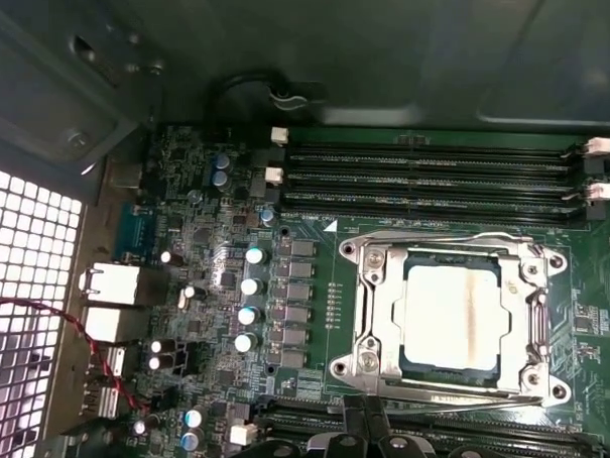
Input: What distance separates the thin metal locking lever @ 499,405 from the camera? Use centimetres. Digits only.
Output: 17.2
Input: What's the 3D distance the point at 241,439 to the point at 261,391? Use centimetres. Digits only.
Output: 2.1
Input: At what distance from the camera does the cpu cover @ 372,317 appear? Use centimetres. Digits only.
Output: 18.0
Input: In terms of depth, which comes first from the camera: the point at 17,333 or the point at 166,395?
Output: point at 17,333
Input: Check: the point at 261,391 nearer than 8.5 centimetres to camera?
Output: no
